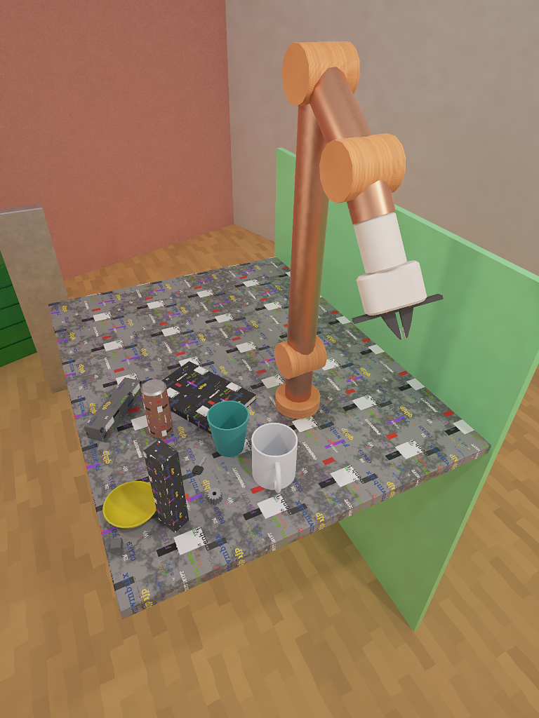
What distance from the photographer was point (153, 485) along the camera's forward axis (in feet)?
2.696

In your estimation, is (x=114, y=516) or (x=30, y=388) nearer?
(x=114, y=516)

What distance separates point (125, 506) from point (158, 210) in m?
3.352

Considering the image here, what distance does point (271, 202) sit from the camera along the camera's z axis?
3.968m

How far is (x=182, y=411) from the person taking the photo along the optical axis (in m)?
1.099

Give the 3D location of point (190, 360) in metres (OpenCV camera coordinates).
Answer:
(-0.215, 0.005, 1.282)

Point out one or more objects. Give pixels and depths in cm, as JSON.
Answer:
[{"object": "book", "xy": [201, 393], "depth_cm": 115.0}, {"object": "box", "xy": [167, 484], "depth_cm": 78.7}]

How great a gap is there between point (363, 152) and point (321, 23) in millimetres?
2991

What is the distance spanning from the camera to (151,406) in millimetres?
991

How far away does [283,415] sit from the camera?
1.117m

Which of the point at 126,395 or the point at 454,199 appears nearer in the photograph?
the point at 126,395

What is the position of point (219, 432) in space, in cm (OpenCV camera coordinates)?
(-10.2, 15.0, 95.7)

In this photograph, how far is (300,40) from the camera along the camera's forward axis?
10.245 ft

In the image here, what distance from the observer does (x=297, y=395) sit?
42.89 inches

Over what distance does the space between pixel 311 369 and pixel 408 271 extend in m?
0.415

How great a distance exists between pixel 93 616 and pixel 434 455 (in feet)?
4.364

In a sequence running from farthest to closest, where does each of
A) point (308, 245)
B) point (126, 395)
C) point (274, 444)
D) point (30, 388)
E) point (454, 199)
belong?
point (454, 199)
point (30, 388)
point (126, 395)
point (274, 444)
point (308, 245)

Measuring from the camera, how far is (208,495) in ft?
3.005
